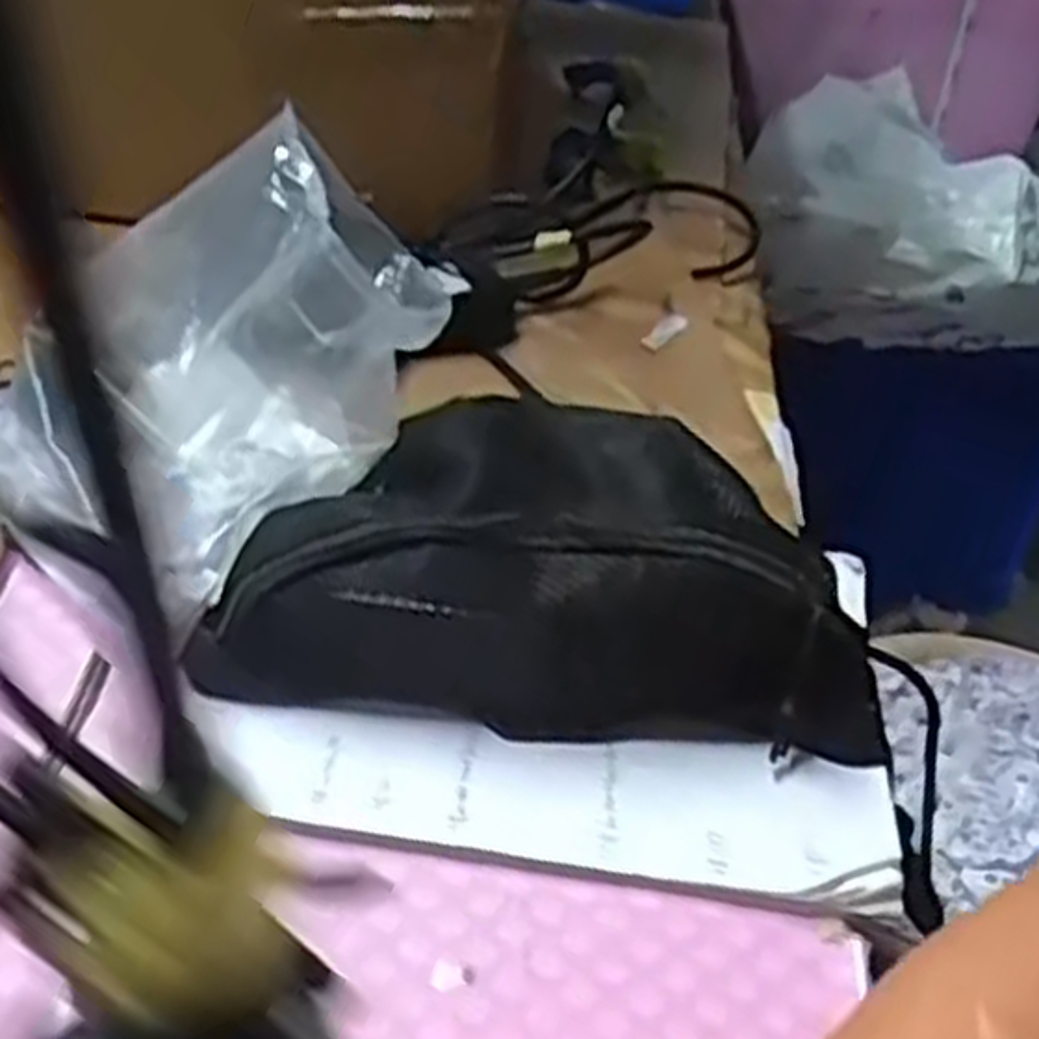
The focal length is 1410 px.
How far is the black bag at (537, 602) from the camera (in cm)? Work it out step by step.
Opposite edges: (184, 656), (885, 737)
Real size ≈ 29.4 cm
Apparent size = √((885 - 184)² + (737 - 656)²) = 706 px
Distance from the camera = focal length · real size / apparent size = 1410 · 29.4 / 706 = 58.7 cm
